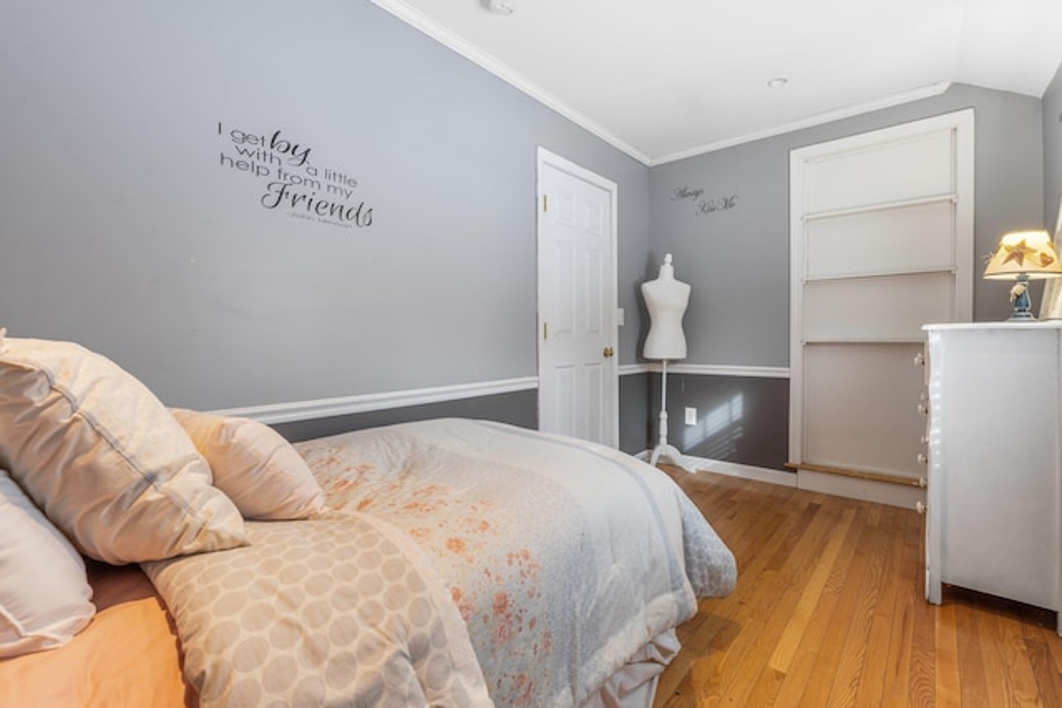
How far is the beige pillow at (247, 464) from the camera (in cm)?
86.6
